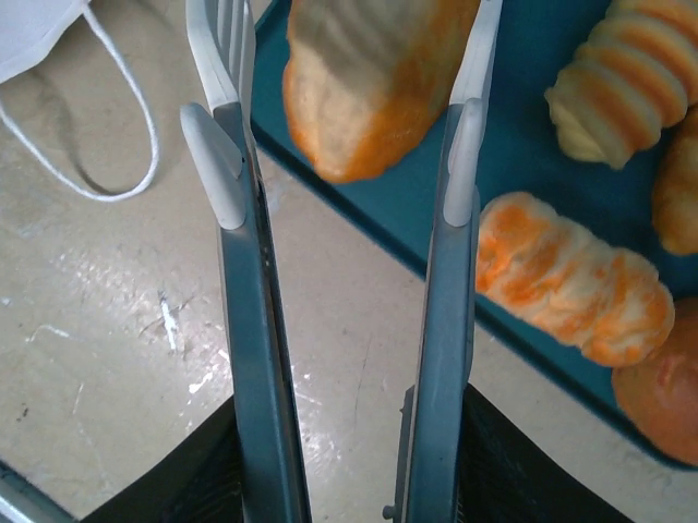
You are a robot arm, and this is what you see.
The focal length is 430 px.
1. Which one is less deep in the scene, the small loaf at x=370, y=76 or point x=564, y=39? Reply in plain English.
Of the small loaf at x=370, y=76 and point x=564, y=39, the one in front from the camera's view is the small loaf at x=370, y=76.
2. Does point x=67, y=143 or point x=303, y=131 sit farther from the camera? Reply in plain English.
In terms of distance to the camera, between point x=67, y=143 and point x=303, y=131 the larger belongs to point x=67, y=143.
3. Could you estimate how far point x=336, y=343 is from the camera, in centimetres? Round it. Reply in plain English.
Looking through the camera, point x=336, y=343 is about 27 cm away.
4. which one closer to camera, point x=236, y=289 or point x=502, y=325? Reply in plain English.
Comparing point x=236, y=289 with point x=502, y=325, the nearer to the camera is point x=236, y=289.
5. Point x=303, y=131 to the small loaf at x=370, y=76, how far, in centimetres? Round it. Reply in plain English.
The Euclidean distance from point x=303, y=131 to the small loaf at x=370, y=76 measures 5 cm.
